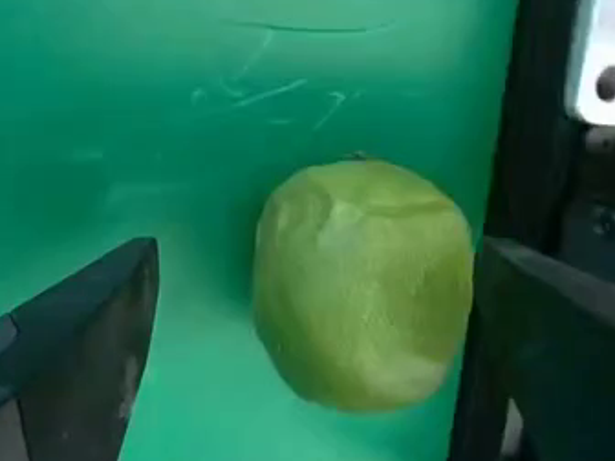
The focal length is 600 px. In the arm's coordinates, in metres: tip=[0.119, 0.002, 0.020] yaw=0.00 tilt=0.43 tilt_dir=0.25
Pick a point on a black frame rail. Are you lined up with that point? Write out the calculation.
Black frame rail: pixel (553, 117)
Going straight down, the gripper lands at: (318, 261)
Error right in the image: about 0.088 m
Error up in the image: about 0.018 m
Image right, in the arm's axes = (cos(yaw), sin(yaw)) = (cos(0.00), sin(0.00)) = (1.000, 0.000)
Image up, in the arm's axes = (-sin(yaw), cos(yaw)) = (0.000, 1.000)
Move = error right * image right + error up * image up = 0.088 * (1.000, 0.000) + 0.018 * (0.000, 1.000) = (0.088, 0.018) m
Goal = tip + move = (0.119, 0.002) + (0.088, 0.018) = (0.207, 0.020) m
Length of the move = sqrt(0.088^2 + 0.018^2) = 0.090 m
Lined up (within 0.02 m)? 0.090 >= 0.02, so no
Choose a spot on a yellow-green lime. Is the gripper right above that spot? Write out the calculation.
Yellow-green lime: pixel (361, 282)
Going straight down, the gripper lands at: (318, 261)
Error right in the image: about 0.007 m
Error up in the image: about -0.003 m
Image right, in the arm's axes = (cos(yaw), sin(yaw)) = (cos(0.00), sin(0.00)) = (1.000, 0.000)
Image up, in the arm's axes = (-sin(yaw), cos(yaw)) = (0.000, 1.000)
Move = error right * image right + error up * image up = 0.007 * (1.000, 0.000) + (-0.003) * (0.000, 1.000) = (0.007, -0.003) m
Goal = tip + move = (0.119, 0.002) + (0.007, -0.003) = (0.126, -0.001) m
Length of the move = sqrt(0.007^2 + (-0.003)^2) = 0.008 m
Lined up (within 0.02 m)? 0.008 < 0.02, so yes
